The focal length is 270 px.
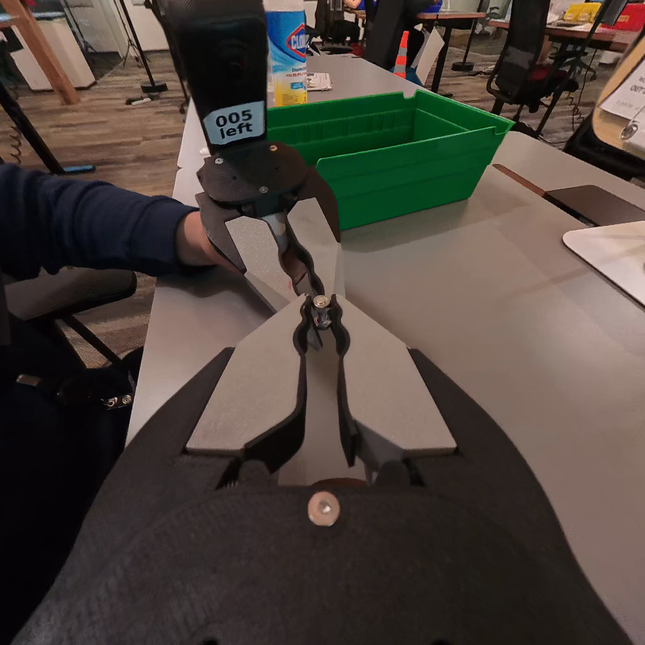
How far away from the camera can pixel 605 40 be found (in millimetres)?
1666

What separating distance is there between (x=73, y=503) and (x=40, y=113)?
539.4cm

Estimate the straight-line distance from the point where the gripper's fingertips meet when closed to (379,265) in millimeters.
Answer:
203

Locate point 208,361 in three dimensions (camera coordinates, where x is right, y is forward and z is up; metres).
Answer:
(-0.106, 0.252, -0.036)

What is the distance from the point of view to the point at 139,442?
0.07 m

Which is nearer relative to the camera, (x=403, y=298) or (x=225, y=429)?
(x=225, y=429)

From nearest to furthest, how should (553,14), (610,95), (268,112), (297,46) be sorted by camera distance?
(610,95) < (268,112) < (297,46) < (553,14)

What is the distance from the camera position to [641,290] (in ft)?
0.97

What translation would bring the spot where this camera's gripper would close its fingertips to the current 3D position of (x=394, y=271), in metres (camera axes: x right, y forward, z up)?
(0.088, 0.175, 0.048)

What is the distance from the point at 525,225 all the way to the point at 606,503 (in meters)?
0.35

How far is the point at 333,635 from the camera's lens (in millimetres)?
37

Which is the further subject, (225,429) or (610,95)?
(610,95)

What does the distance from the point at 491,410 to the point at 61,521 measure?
0.37 meters

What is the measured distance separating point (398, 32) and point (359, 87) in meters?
1.29

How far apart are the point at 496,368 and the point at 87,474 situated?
0.39 m

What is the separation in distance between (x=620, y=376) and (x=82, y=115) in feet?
17.21

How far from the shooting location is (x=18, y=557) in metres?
0.20

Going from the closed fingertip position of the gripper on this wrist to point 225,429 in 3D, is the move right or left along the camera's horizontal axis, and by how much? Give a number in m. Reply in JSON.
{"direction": "left", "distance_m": 0.024}

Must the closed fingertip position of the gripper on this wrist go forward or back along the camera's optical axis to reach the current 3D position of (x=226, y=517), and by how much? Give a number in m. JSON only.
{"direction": "back", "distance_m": 0.104}

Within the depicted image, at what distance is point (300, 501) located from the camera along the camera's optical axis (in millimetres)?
51

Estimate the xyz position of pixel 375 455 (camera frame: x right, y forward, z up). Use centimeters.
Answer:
(1.3, 6.9, -3.4)

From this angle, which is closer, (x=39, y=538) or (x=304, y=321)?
(x=304, y=321)

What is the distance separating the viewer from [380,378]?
0.08m

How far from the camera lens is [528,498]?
0.06 metres

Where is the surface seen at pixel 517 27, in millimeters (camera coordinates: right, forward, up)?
(1442, 2004, 2189)

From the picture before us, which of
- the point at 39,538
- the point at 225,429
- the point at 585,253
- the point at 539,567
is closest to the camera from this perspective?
the point at 539,567

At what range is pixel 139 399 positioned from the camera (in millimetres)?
229
